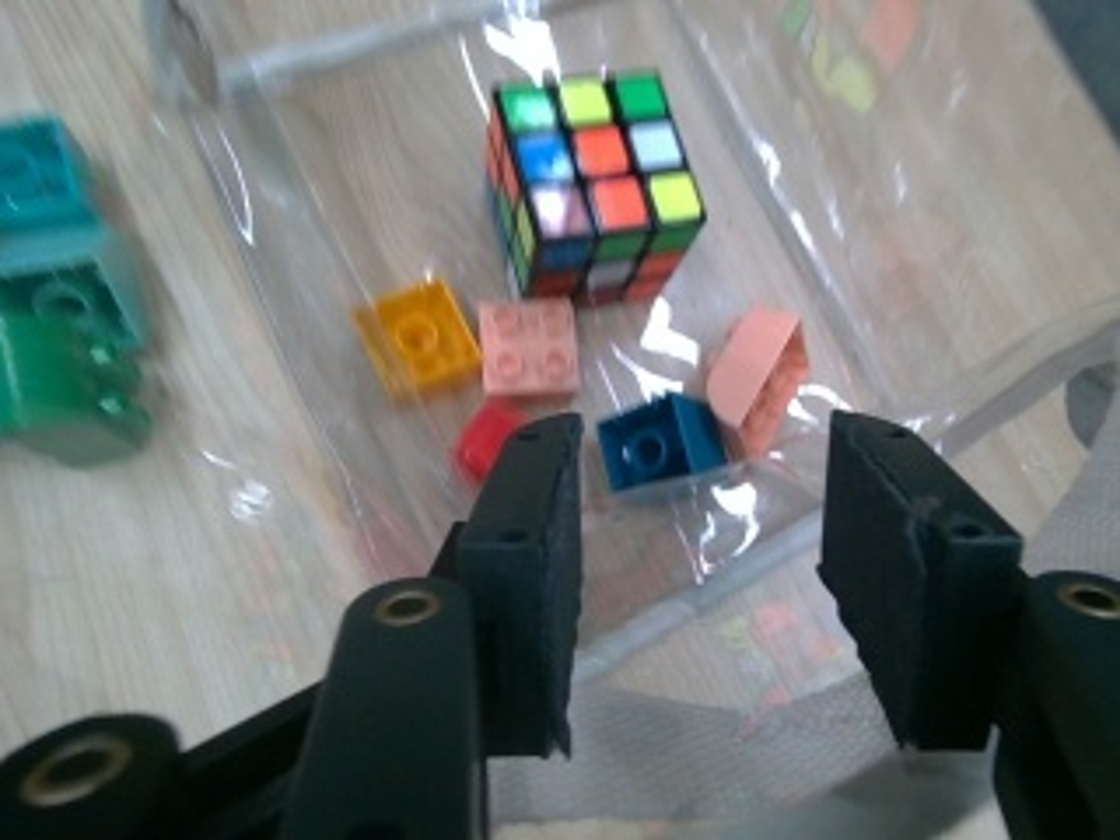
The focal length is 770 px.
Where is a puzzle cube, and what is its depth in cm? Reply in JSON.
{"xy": [593, 173], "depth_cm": 23.1}
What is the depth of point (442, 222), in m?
0.278
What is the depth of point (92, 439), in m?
0.211
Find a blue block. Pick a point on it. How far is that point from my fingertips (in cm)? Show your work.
Where the fingertips would meet: pixel (703, 464), depth ≈ 11.2 cm
Blue block: pixel (656, 442), depth ≈ 25.4 cm
Ahead = object depth − fingertip depth = 25.4 − 11.2 = 14.2 cm
Right of the fingertips ≈ -0.4 cm
Down from the fingertips ≈ 0.1 cm
Total distance = √(ahead² + right² + down²) = √(14.2² + (-0.4)² + 0.1²) = 14.2 cm
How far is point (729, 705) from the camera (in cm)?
25.8
